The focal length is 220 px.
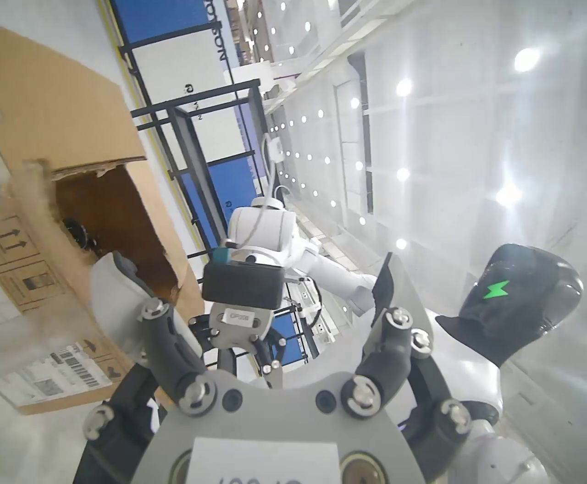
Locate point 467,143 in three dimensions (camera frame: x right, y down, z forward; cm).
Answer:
(328.3, -180.5, 366.3)

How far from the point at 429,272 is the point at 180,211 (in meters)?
5.506

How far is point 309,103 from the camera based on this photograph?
5959 mm

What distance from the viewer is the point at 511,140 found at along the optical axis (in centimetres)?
320.2

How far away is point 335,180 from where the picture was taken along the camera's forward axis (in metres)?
6.265

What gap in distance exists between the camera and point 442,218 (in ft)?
14.805

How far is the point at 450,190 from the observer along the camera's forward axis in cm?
419.9

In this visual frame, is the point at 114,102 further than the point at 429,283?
No

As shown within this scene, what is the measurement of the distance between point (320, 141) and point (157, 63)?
183.99 inches

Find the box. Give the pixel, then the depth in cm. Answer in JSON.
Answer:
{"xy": [68, 105], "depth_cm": 20.8}

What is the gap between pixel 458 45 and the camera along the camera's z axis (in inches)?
124.95

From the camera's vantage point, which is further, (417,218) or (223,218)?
(417,218)

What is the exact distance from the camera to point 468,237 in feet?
13.860

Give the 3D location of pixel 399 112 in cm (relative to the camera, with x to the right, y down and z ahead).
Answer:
(248.6, -278.1, 443.5)

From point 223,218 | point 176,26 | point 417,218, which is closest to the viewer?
point 223,218

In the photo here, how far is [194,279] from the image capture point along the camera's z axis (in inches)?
20.15

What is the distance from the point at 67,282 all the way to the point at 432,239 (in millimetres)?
5921

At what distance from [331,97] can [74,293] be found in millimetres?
6644
